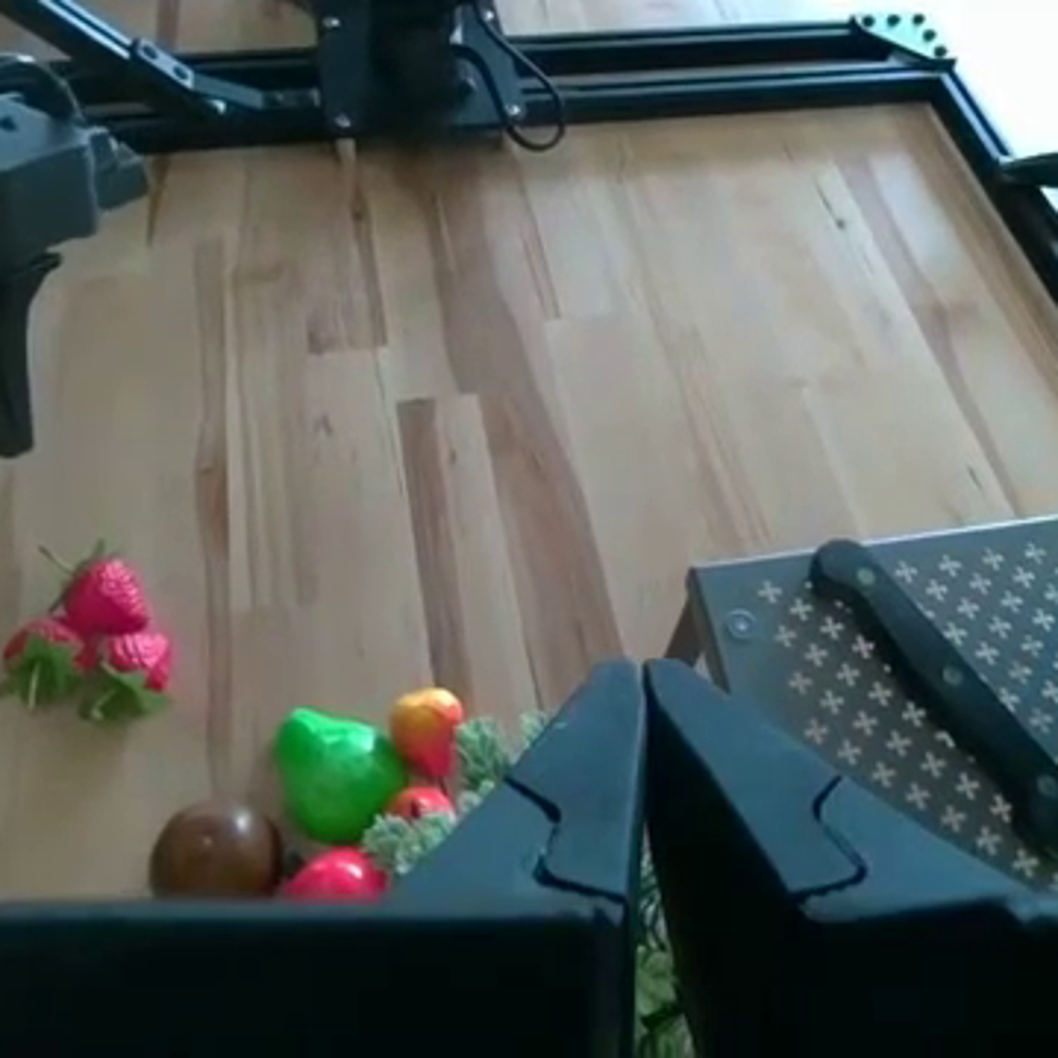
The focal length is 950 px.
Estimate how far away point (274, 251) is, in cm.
55.9
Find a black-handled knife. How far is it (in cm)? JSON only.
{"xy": [1056, 824], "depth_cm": 26.6}
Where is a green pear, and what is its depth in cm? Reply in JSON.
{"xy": [339, 762], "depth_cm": 38.1}
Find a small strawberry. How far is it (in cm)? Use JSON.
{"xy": [136, 656], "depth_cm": 39.4}
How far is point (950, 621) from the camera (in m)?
0.31
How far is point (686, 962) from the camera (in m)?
0.08
